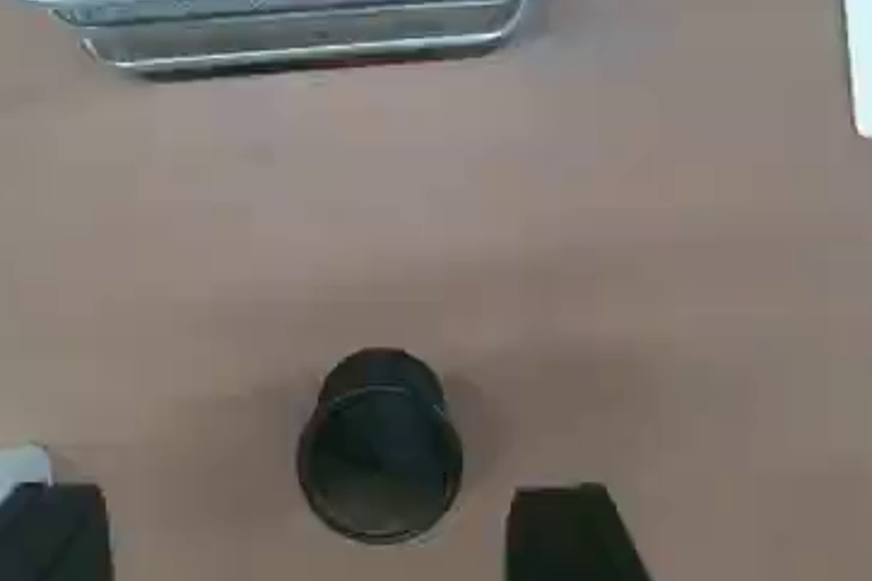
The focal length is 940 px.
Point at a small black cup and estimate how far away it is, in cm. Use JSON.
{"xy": [379, 449], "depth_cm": 50.0}
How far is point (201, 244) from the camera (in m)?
0.586
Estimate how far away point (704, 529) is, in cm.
60.0
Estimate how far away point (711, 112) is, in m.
0.573
